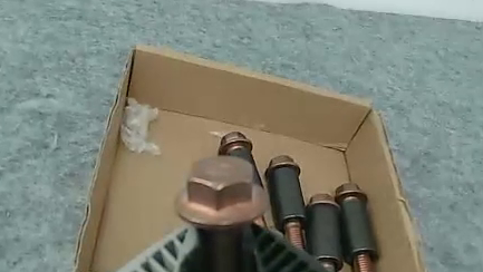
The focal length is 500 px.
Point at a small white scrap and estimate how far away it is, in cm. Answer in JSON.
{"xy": [138, 125], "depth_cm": 28.5}
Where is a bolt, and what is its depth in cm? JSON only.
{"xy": [223, 200], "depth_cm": 10.9}
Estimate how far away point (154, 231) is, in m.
0.253
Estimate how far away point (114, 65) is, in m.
0.341
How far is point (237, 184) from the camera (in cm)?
10.9
